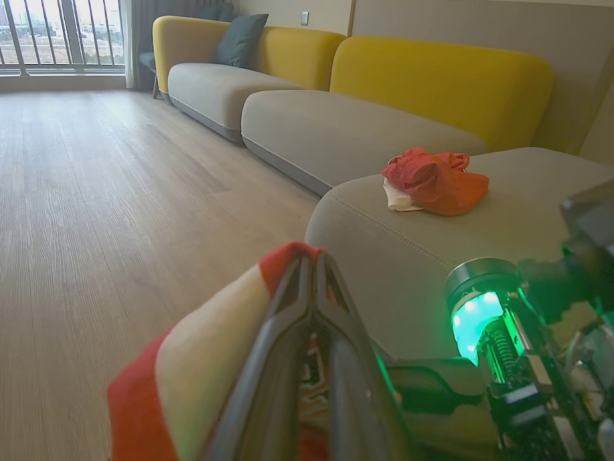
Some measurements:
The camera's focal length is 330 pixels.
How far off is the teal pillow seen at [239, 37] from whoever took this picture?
2455 millimeters
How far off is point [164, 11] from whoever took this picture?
3089 millimeters
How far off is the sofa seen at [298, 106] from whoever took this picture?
1457 millimeters
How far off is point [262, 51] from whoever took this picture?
2415 millimeters
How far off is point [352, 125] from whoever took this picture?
1216 millimeters
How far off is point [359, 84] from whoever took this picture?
1808 millimeters
